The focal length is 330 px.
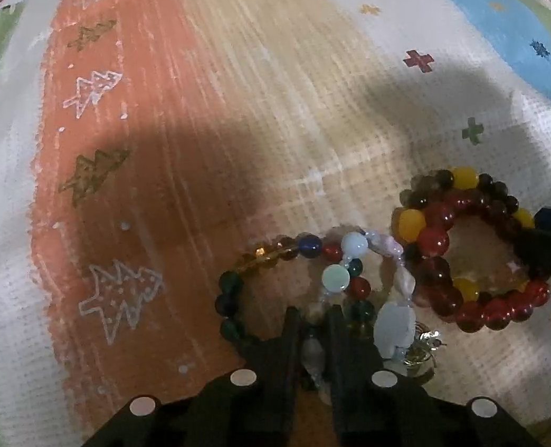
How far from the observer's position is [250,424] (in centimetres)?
6.4

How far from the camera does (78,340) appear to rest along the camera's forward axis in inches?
4.57

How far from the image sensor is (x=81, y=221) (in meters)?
0.13

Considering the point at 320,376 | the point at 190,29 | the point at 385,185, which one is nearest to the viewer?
the point at 320,376

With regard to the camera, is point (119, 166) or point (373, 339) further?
point (119, 166)

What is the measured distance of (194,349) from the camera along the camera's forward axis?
0.12m

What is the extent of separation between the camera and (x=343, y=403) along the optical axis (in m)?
0.07

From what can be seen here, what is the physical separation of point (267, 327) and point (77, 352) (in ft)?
0.28

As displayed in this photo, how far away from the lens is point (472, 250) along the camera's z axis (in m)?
0.13

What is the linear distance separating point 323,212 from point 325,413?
8.2cm

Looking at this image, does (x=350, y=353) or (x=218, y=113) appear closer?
(x=350, y=353)

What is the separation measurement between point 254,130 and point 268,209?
4.1 cm

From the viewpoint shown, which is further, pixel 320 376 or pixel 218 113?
pixel 218 113

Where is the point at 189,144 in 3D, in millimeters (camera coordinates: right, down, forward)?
(-41, -37, 148)

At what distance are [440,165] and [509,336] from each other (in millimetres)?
89

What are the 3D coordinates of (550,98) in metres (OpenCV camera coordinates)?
(0.188, -0.093, 0.153)

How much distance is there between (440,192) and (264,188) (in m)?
0.08

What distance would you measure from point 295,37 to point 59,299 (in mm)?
190

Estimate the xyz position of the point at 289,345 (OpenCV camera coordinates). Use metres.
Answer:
(0.004, 0.036, 0.091)

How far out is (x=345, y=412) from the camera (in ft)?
0.21

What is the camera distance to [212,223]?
13.5 cm

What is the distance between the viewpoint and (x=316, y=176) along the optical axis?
0.14 m

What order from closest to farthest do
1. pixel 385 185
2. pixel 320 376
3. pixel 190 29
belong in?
pixel 320 376, pixel 385 185, pixel 190 29
